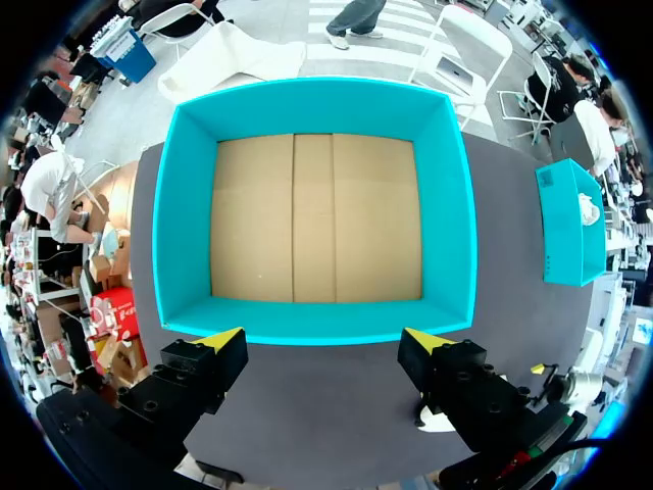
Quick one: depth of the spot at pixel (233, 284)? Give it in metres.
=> 0.332 m
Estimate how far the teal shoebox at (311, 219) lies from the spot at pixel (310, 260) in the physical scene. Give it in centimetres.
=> 6.3 cm
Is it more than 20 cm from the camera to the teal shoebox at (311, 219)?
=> Yes
